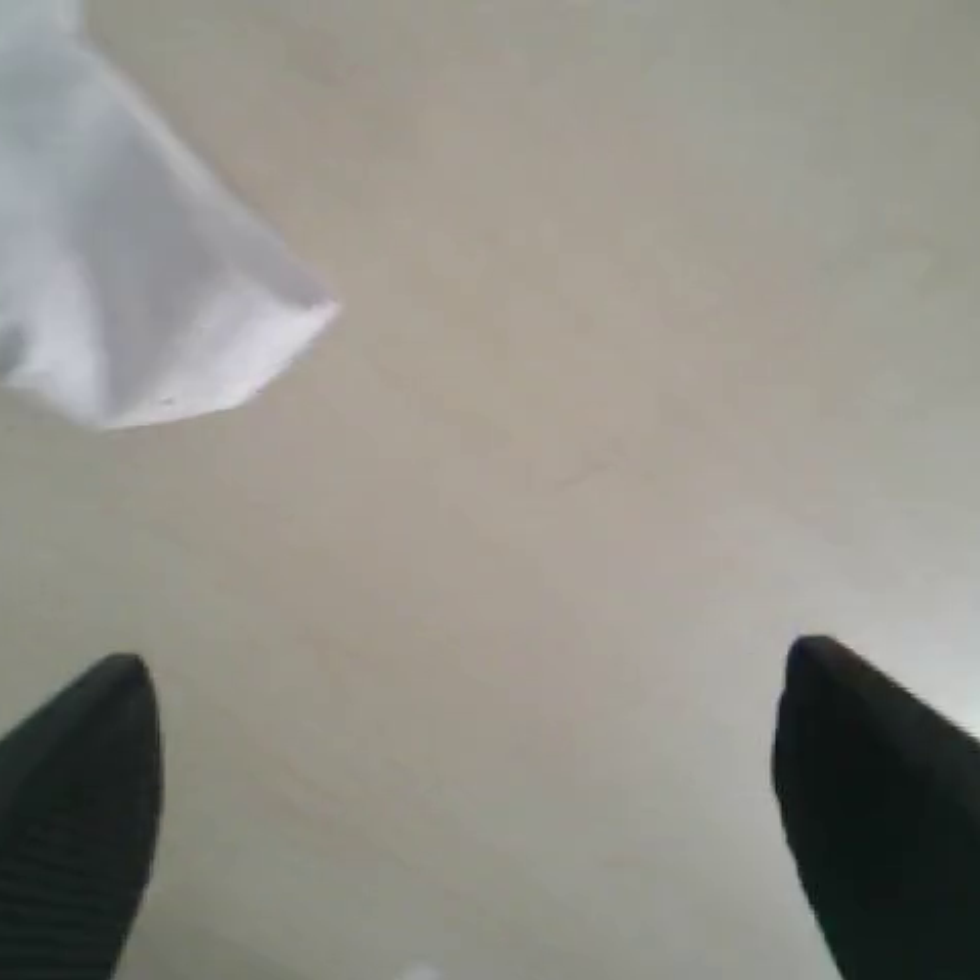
<question>How far does the cloth near 19,215 sit to either side of the jaws? Reply in plain English.</question>
<answer>Roughly 9.3 centimeters to the left for the cloth near 19,215.</answer>
<question>How much up or down, in gripper terms, separates the jaws' aim from the cloth near 19,215? Reply in plain English.</question>
<answer>Shift 4.3 centimeters up to line up.</answer>
<question>How much more forward travel do the fingers need to be level with the cloth near 19,215? Reply in plain English.</question>
<answer>11.5 centimeters from the fingertips.</answer>
